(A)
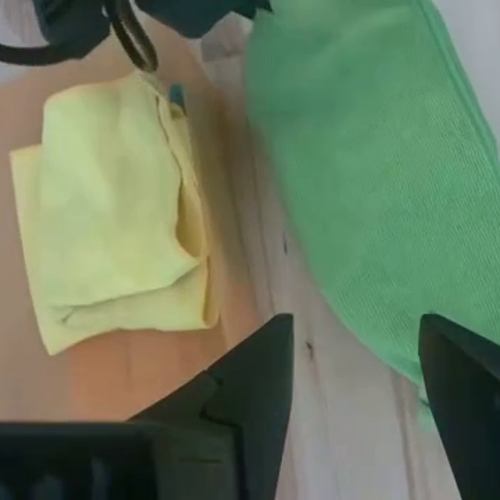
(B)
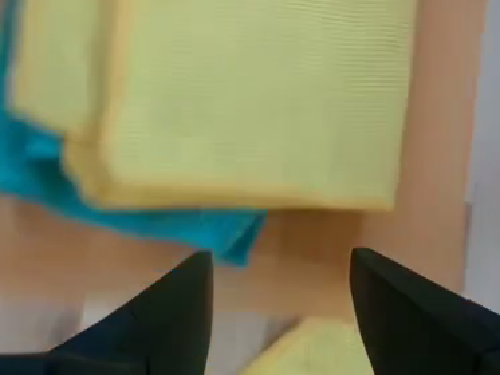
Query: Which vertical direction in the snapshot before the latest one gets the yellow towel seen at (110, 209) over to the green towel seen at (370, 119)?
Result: up
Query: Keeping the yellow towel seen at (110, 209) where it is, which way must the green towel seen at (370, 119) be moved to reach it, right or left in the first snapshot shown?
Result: left
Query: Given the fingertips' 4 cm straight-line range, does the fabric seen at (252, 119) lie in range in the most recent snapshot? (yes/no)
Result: no
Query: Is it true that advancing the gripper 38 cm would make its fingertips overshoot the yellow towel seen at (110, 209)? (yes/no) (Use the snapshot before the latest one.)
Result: yes
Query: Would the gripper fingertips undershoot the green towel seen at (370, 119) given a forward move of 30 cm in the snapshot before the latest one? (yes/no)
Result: no
